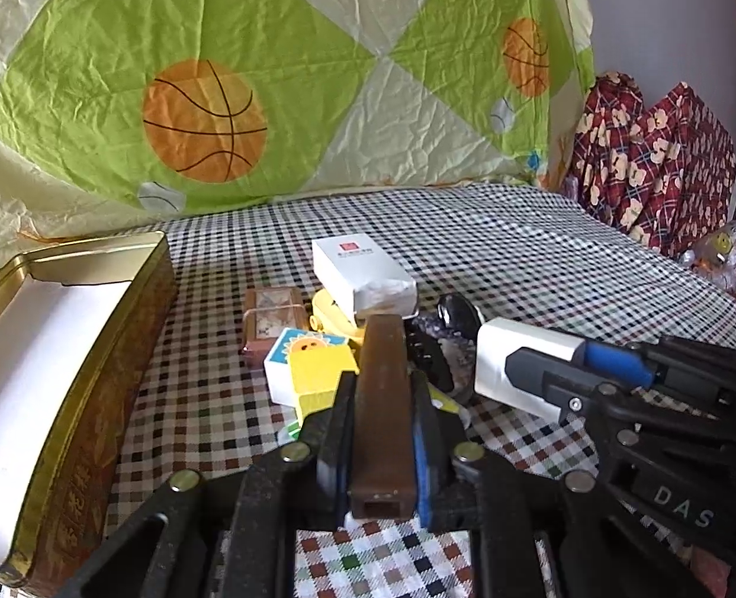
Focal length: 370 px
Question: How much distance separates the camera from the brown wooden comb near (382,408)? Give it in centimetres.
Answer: 10.0

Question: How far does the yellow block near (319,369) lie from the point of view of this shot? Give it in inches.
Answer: 5.6

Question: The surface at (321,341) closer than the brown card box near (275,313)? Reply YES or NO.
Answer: YES

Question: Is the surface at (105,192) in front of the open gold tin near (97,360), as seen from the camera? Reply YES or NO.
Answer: NO

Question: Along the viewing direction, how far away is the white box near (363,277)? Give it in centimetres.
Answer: 20.0

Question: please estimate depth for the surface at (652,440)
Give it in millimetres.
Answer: 74

